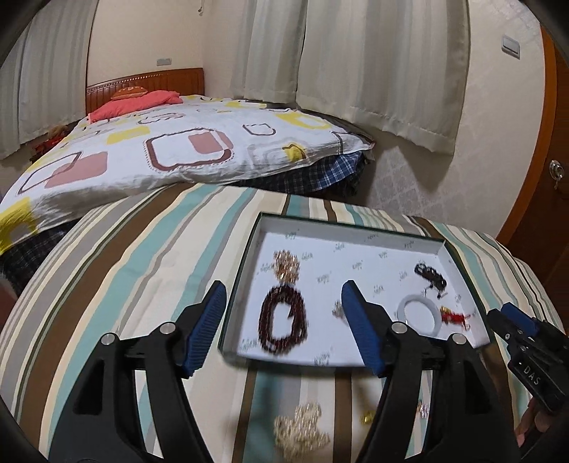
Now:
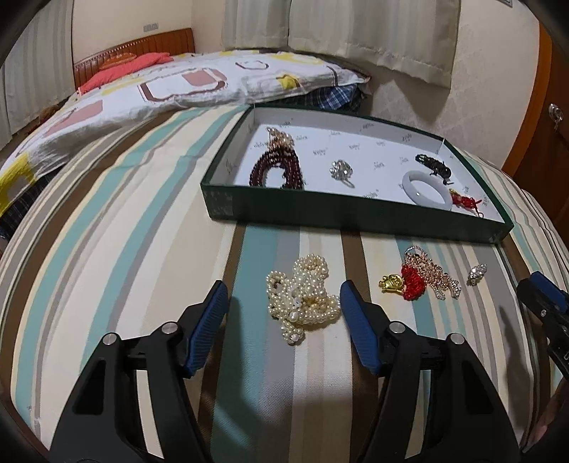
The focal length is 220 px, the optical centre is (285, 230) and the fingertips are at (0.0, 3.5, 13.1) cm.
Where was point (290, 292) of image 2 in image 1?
[292, 437]
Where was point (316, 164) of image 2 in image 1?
[319, 297]
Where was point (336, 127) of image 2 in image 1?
[341, 238]
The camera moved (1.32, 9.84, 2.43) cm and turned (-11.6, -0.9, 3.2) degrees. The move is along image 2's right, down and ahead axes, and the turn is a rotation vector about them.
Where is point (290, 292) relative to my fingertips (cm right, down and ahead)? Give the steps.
Match in image 1: (292, 437)
Lens distortion: too large to triangulate
Depth by eye ≈ 12.0 cm
Right of the camera = (x − centre x) × depth ÷ focal length = (290 − 285) × 12.0 ÷ 220 = 0.3 cm
Down from the camera = (y − centre y) × depth ÷ focal length = (292 − 230) × 12.0 ÷ 220 = 3.4 cm
Offset = (right, down, depth) − fingertips = (0.3, 3.4, 12.0) − (0.0, 3.5, 13.1) = (0.3, -0.1, -1.1) cm
Between the fingers? yes
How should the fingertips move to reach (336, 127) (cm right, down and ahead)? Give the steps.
Match in image 1: (341, 238)
Lens distortion: too large to triangulate
Depth by eye ≈ 30.4 cm
Right of the camera ≈ 7.8 cm
Down from the camera ≈ -15.7 cm
Offset = (right, down, depth) − fingertips = (7.8, -15.7, 30.4) − (0.0, 3.5, 13.1) = (7.8, -19.2, 17.3) cm
Between the fingers? no
